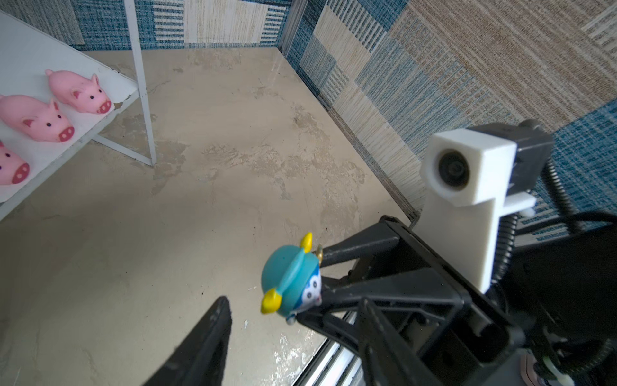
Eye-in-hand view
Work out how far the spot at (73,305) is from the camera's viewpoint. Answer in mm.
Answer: approximately 276 mm
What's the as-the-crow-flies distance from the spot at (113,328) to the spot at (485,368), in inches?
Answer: approximately 15.2 in
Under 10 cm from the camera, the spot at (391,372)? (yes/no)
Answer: yes
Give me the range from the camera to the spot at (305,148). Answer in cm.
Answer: approximately 59.0 cm
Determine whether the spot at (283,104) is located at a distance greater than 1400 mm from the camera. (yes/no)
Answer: no
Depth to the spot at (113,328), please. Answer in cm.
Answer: approximately 28.2 cm
